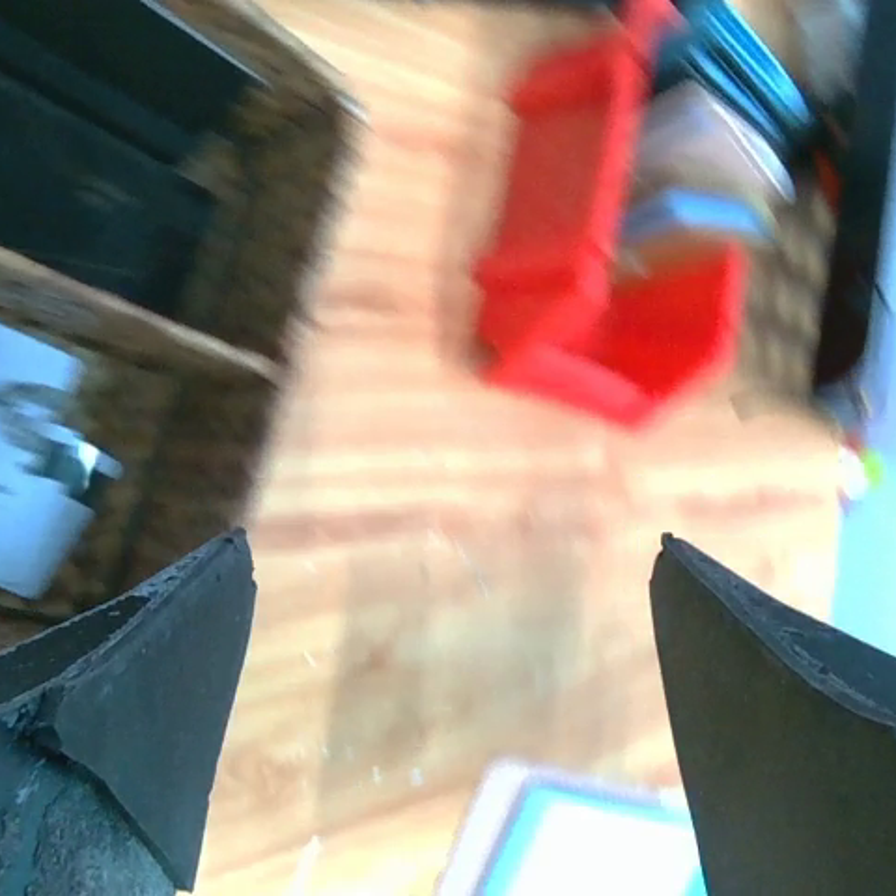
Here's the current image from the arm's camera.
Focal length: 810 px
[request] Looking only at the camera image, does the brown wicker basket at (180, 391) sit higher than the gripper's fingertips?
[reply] Yes.
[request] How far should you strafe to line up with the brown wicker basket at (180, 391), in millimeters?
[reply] 100 millimeters left.
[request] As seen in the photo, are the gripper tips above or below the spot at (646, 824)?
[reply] Above.
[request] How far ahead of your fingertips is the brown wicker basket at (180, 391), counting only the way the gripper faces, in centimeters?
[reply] 12.0 centimeters.
